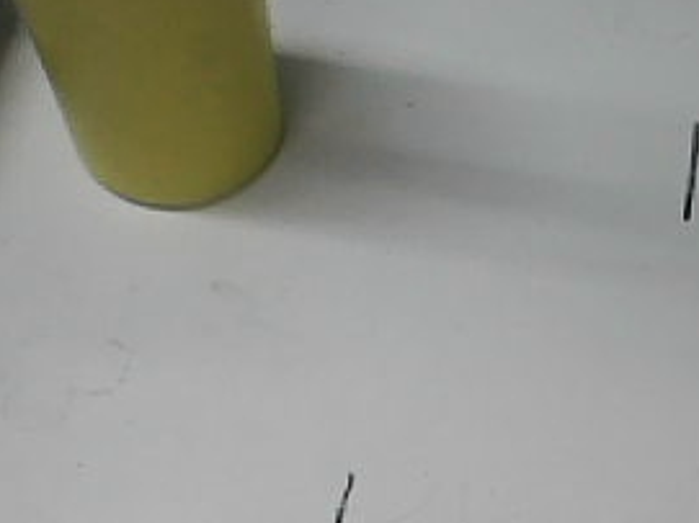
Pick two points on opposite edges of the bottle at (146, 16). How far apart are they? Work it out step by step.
Real size ≈ 6.0 cm
Opposite edges: (29, 32), (266, 0)
Size in the image = √((266 − 29)² + (32 − 0)²) = 239 px
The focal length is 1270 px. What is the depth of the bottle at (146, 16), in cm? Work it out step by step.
Depth = focal length × real size / size in the image = 1270 × 6.0 / 239 = 31.9 cm
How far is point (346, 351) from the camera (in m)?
0.367
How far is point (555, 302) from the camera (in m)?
0.380
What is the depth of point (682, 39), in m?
0.428
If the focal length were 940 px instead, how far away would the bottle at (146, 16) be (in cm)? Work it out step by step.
Depth = focal length × real size / size in the image = 940 × 6.0 / 239 = 23.6 cm
